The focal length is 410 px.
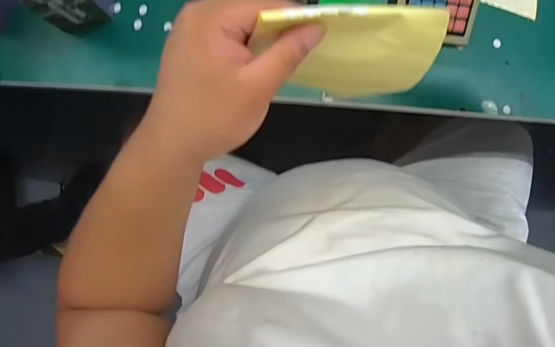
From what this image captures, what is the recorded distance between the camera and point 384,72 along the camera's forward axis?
283 millimetres

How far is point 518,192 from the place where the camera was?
0.544m

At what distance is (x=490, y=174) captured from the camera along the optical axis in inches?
21.14

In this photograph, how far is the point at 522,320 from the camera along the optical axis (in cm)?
19.6

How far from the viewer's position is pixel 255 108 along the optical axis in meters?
0.233

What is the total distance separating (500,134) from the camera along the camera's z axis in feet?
1.879

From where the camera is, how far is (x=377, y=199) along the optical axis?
374 mm
